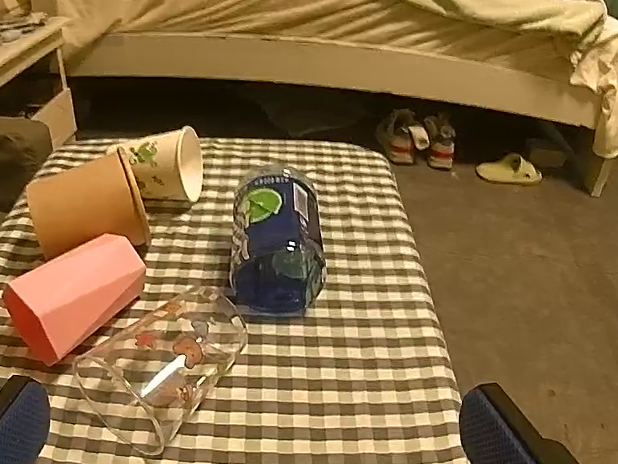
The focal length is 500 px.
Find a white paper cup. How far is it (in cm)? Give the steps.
Pixel: (166, 163)
Edge pixels: (156, 134), (172, 202)
Apparent size = √((172 − 156)² + (202 − 134)²) = 70 px
Physical size ≈ 6.4 cm
Depth = focal length × physical size ÷ apparent size = 500 × 6.4 ÷ 70 = 45.7 cm
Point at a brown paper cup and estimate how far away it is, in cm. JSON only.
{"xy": [94, 199], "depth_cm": 36.4}
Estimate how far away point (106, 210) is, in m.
0.36
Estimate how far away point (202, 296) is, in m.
0.38
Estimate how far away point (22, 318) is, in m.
0.31
